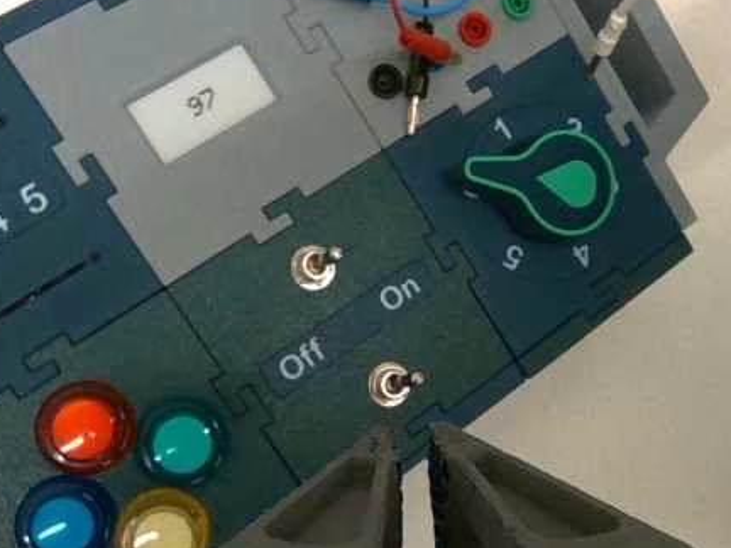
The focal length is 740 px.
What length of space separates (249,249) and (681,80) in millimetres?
210

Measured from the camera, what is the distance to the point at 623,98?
0.327 m

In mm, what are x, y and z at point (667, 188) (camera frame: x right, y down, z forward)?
(134, -38, 329)

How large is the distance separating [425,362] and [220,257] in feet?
0.295

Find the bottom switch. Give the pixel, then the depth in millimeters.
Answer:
(390, 384), 287 millimeters

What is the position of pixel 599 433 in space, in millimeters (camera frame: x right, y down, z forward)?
(128, 88, 395)

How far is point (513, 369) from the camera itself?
0.302 m

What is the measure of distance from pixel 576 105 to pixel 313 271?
0.452 feet

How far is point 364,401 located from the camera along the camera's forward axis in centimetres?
28.4

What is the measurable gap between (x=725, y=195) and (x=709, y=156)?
0.96 inches

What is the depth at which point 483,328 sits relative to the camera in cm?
30.0

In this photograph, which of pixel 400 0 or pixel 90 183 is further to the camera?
pixel 400 0

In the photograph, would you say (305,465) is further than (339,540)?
Yes

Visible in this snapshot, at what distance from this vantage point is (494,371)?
0.983 ft

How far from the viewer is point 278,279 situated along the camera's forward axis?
280mm

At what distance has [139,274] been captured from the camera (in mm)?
266

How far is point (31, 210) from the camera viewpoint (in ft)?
0.847

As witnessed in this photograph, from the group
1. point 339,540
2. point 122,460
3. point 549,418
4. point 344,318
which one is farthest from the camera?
point 549,418
